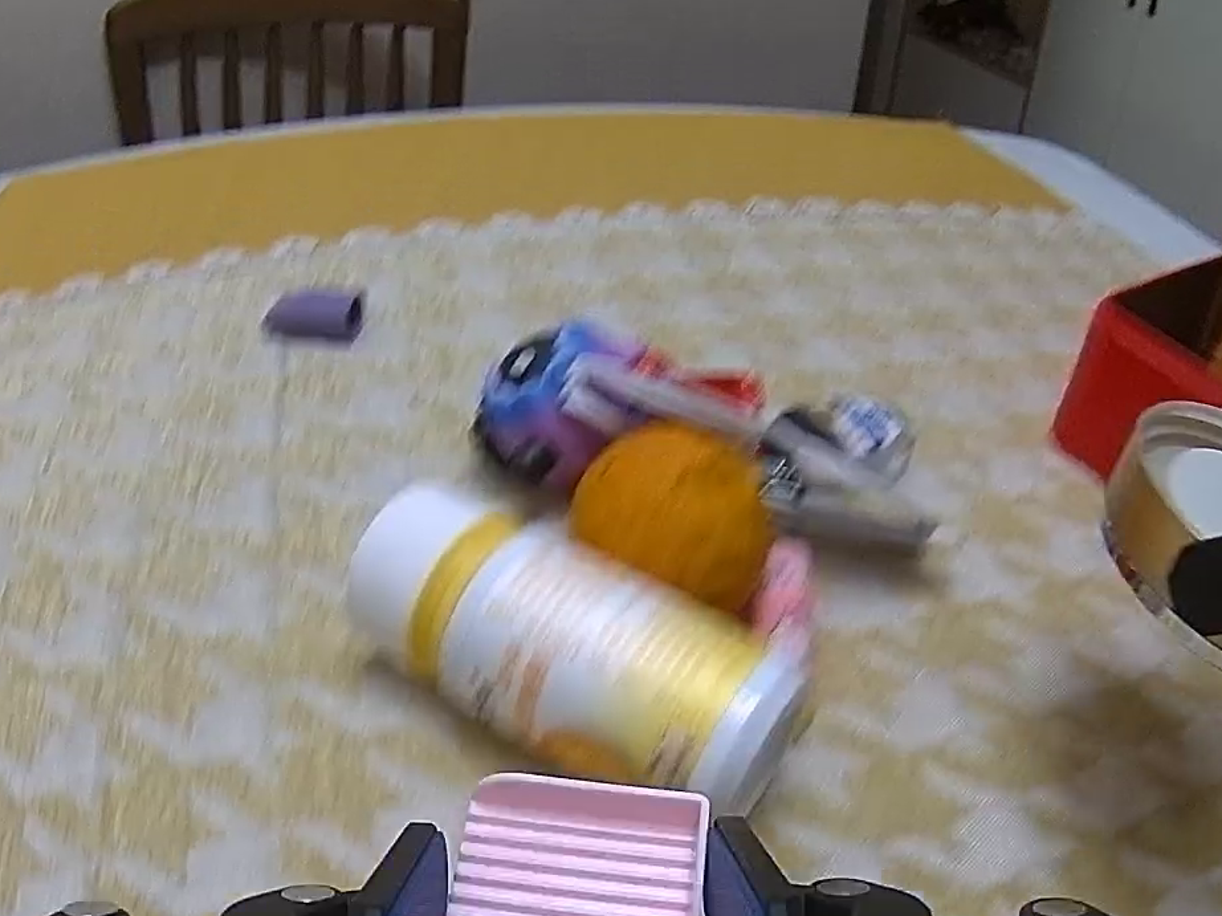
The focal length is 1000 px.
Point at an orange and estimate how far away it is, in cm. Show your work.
Position in the image: (669, 516)
Endpoints: (589, 462), (771, 550)
Size in the image = √((771 − 589)² + (550 − 462)²) = 202 px
Real size ≈ 5.1 cm
Distance from the camera = focal length × real size ÷ size in the image = 1000 × 5.1 ÷ 202 = 25.2 cm
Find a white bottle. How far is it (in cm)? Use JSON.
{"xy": [570, 644], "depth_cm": 21.1}
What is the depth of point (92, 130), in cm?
104.2
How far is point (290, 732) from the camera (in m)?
0.24
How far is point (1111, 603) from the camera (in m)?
0.29
